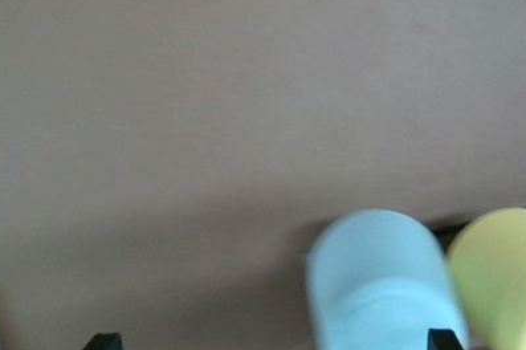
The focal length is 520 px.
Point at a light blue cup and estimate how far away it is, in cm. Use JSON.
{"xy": [380, 305], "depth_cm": 21.5}
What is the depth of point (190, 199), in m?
0.363
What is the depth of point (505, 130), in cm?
36.7
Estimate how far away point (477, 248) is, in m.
0.257
